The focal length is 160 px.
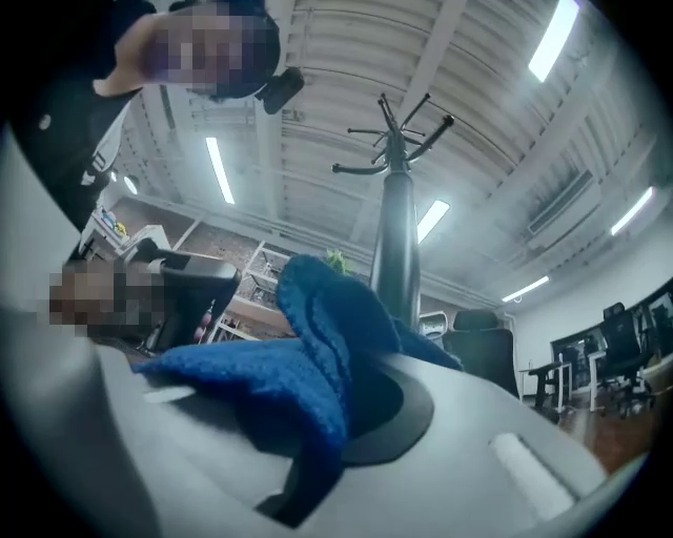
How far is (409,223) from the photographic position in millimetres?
187

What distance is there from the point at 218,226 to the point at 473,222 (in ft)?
17.140

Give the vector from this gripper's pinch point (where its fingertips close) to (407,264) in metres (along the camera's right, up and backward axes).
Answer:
(0.079, 0.054, -0.054)

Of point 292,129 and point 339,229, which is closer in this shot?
point 292,129

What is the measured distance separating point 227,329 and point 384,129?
3.227 metres

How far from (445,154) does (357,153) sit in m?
1.183

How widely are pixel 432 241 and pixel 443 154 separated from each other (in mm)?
1631

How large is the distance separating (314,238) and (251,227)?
1.583 meters

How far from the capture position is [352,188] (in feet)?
7.939

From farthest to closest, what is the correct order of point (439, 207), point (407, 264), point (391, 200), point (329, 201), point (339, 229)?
point (339, 229), point (329, 201), point (439, 207), point (391, 200), point (407, 264)

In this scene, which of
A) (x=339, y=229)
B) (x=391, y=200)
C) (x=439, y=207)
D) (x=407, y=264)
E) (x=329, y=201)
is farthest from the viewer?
(x=339, y=229)

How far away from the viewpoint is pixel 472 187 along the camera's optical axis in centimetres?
175.1

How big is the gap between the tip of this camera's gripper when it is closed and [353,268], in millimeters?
3152

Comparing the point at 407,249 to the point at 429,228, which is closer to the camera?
the point at 407,249

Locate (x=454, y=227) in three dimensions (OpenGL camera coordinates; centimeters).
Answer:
(203.1, 67.5, -240.6)

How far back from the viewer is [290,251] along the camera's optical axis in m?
3.230

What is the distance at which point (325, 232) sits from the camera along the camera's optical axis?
3453 mm

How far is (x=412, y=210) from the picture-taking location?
0.202m

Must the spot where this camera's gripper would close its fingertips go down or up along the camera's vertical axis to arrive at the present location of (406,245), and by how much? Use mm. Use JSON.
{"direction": "up", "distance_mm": 76}

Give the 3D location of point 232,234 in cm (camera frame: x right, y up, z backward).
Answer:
(-240.5, 69.4, -314.7)

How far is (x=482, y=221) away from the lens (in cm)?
209.1

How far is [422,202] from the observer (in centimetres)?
225.6

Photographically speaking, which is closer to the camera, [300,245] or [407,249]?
[407,249]

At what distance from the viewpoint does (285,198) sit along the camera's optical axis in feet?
9.516

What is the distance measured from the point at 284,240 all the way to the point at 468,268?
4223 millimetres

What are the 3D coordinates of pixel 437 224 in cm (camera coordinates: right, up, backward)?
(172.1, 72.6, -248.0)

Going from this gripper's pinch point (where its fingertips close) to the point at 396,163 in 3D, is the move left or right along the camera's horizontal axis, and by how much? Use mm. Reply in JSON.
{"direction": "right", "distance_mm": 124}
